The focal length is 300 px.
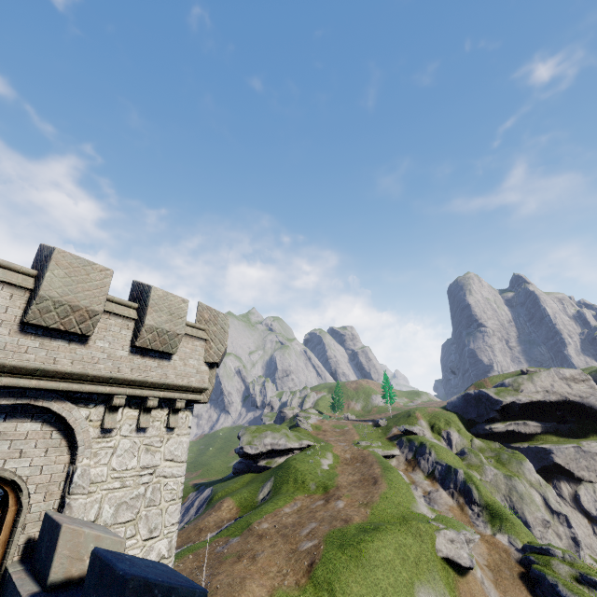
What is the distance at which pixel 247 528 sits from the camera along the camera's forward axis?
1222 inches

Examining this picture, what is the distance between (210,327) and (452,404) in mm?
72193

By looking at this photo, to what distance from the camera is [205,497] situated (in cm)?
4922

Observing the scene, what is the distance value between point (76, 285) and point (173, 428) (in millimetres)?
5341

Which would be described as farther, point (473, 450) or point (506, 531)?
point (473, 450)

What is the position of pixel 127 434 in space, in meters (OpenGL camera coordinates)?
(-4.84, -3.84, -8.45)

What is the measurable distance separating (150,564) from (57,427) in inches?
183

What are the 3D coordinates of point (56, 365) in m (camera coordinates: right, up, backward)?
(-5.63, -1.55, -6.95)

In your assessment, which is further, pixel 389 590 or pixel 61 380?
pixel 389 590

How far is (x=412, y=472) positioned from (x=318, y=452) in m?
14.9

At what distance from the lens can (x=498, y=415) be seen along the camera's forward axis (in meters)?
57.6

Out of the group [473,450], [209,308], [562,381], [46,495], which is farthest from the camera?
[562,381]

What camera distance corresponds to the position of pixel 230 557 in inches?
1044

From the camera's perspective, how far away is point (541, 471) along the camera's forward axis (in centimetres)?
5228

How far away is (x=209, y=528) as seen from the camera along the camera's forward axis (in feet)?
119

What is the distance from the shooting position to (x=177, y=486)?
371 inches

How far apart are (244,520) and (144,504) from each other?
3067 cm

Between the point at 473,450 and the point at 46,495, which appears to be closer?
the point at 46,495

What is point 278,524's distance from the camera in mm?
30672

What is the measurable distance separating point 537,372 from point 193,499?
233ft

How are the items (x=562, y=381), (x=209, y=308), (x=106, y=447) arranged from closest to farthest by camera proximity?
1. (x=106, y=447)
2. (x=209, y=308)
3. (x=562, y=381)

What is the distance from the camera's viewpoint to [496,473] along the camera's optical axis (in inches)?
1844

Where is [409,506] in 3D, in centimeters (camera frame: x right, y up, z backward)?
(1251, -2359, -3378)
